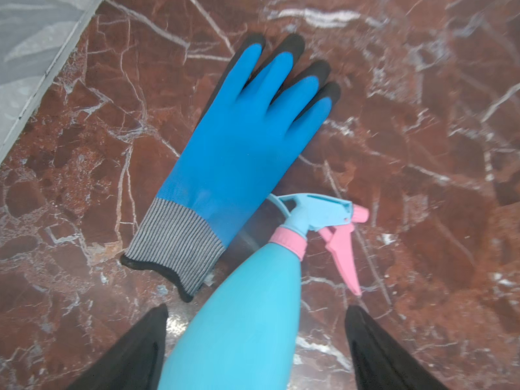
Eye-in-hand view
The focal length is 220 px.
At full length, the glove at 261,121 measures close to 230 millimetres.
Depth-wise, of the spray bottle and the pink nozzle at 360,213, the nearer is the spray bottle.
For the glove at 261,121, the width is 85 millimetres.
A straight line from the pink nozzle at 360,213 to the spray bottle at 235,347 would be 145 millimetres long.
